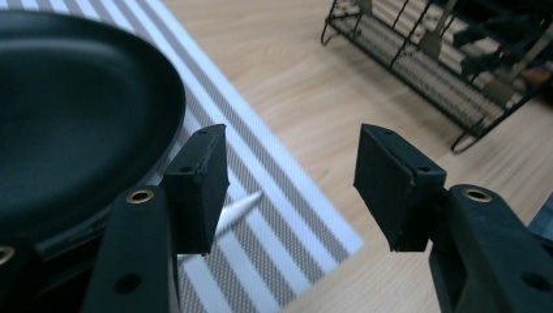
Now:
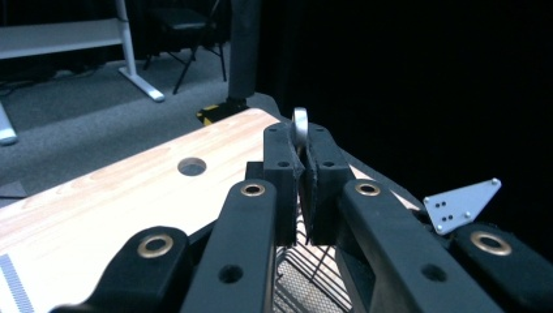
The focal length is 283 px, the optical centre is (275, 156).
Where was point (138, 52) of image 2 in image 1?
out of view
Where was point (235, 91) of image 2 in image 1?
out of view
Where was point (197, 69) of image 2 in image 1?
out of view
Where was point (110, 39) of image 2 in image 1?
out of view
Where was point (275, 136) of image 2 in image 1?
on the gripper
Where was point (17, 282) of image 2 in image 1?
out of view
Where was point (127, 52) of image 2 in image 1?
out of view
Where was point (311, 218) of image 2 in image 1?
on the gripper
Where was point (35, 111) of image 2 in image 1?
out of view
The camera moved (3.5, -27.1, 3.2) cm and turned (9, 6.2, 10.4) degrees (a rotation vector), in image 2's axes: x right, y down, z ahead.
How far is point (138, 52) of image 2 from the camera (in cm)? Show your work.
Match in image 1: out of view, so can't triangulate
Depth by eye ≈ 213.9 cm
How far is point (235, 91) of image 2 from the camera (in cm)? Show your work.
Match in image 1: out of view, so can't triangulate
Depth by eye ≈ 164.2 cm
